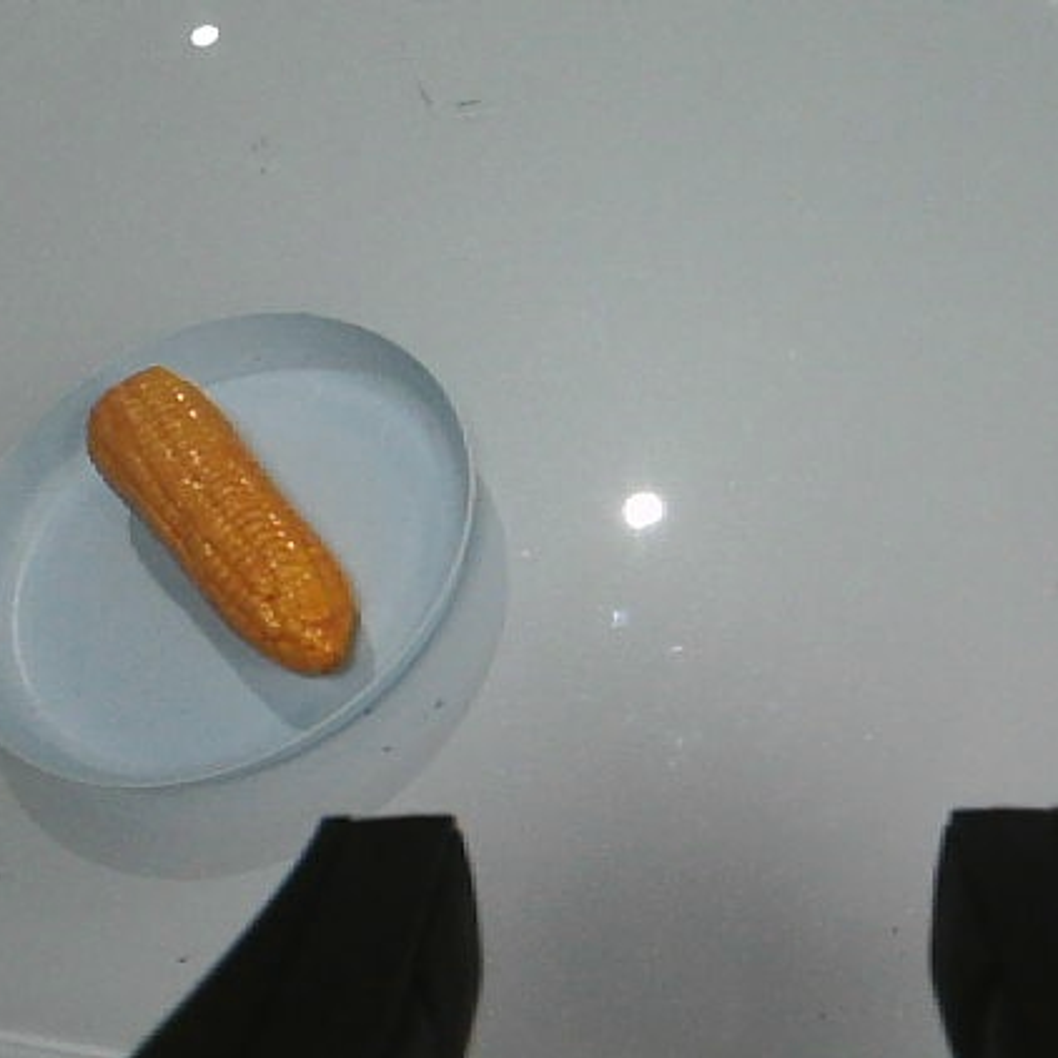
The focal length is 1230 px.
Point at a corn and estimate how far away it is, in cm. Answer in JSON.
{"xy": [161, 439], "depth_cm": 40.7}
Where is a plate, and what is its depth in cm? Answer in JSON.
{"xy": [89, 658], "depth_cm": 42.0}
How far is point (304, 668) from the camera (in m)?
0.388
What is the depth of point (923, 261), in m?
0.453
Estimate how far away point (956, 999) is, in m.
0.103
